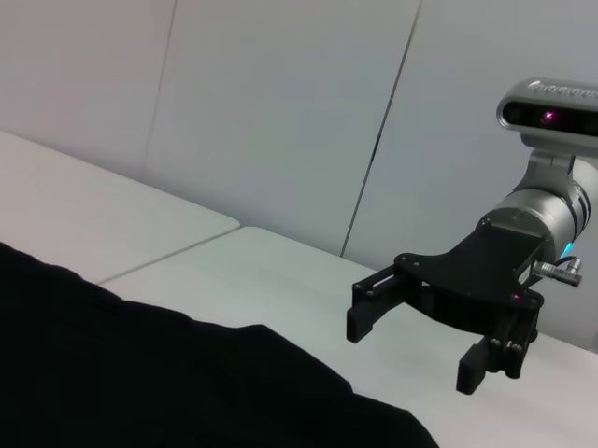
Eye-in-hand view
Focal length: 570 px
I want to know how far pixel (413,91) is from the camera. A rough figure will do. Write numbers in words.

Eighty-three centimetres

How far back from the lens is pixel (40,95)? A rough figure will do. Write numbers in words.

One hundred one centimetres

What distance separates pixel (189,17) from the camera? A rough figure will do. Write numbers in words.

Ninety-one centimetres

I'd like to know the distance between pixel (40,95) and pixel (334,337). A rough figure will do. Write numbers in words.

Seventy-two centimetres

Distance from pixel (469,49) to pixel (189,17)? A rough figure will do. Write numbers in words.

Forty-four centimetres

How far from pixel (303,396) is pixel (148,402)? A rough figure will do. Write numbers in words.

Thirteen centimetres

